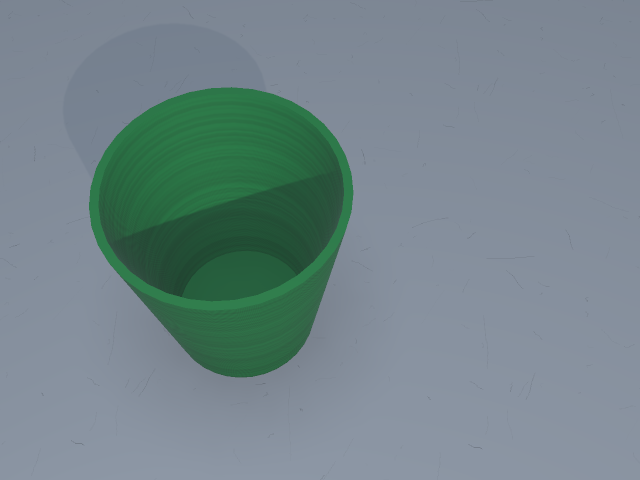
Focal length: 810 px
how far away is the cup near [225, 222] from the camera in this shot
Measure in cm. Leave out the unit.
33.6
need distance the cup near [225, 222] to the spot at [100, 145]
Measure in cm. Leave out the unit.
9.0
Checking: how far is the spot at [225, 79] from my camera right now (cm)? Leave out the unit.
40.5
